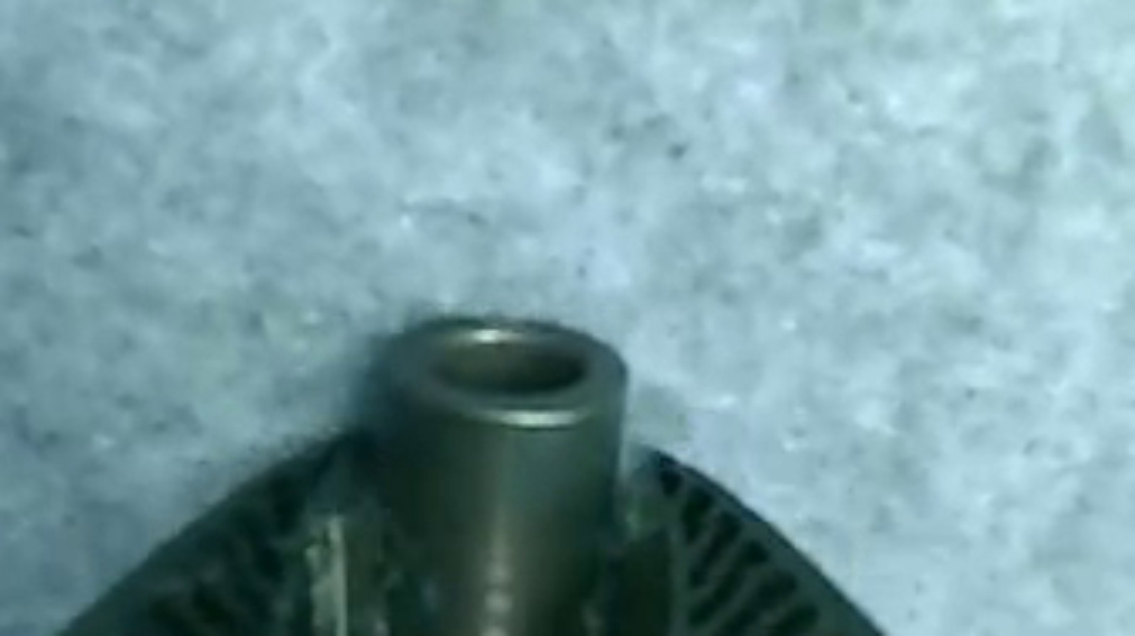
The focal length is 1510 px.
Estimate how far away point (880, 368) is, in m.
0.120
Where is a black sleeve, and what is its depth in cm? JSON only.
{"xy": [496, 567], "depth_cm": 10.5}
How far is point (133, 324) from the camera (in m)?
0.116
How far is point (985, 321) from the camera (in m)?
0.119
